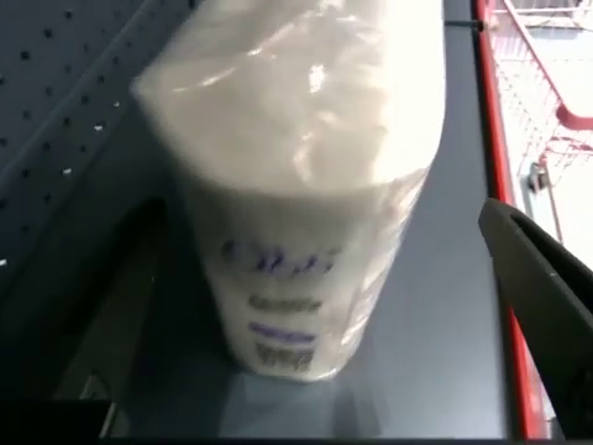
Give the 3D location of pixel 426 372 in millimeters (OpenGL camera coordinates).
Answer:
(64, -74, -198)

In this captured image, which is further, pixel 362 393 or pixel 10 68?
pixel 10 68

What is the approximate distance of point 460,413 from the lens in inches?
7.32

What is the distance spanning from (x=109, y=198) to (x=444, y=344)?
24.3cm

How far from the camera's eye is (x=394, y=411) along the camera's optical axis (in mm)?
189

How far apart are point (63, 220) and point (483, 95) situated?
32.8 cm

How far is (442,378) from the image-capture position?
19.5cm

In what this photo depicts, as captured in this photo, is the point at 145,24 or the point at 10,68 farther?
the point at 145,24

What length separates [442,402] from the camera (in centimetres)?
18.9

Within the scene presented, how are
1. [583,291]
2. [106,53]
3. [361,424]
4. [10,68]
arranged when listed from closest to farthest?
1. [583,291]
2. [361,424]
3. [10,68]
4. [106,53]

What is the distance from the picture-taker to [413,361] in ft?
0.662

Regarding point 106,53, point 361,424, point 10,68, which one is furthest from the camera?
point 106,53

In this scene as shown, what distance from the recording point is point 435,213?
10.02 inches

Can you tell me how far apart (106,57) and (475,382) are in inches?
13.97

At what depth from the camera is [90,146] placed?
1.044 ft

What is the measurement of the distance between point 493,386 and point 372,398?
0.190 feet

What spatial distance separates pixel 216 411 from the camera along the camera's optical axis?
196 millimetres

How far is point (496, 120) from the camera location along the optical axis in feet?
0.986

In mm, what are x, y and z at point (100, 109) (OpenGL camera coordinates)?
(-159, 92, -329)

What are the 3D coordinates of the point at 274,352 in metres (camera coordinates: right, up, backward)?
(-0.009, -0.052, -0.161)

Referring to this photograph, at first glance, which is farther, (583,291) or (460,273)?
(460,273)

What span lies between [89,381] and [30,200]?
0.242m

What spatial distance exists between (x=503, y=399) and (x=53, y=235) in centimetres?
28.8
